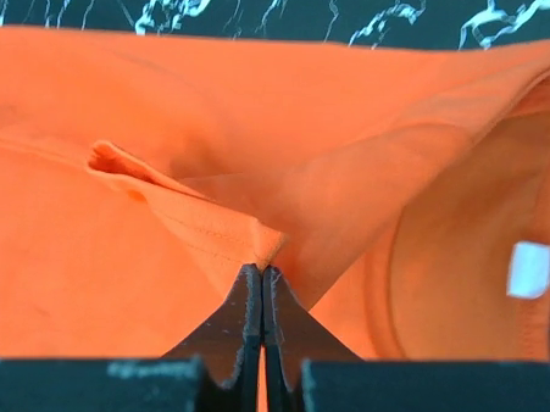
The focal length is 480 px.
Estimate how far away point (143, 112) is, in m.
0.321
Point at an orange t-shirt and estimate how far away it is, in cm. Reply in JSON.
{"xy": [79, 187], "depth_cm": 33.6}
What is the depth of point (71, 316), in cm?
32.0
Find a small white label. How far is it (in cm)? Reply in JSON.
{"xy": [532, 266], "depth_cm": 22.1}
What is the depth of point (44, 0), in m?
0.389
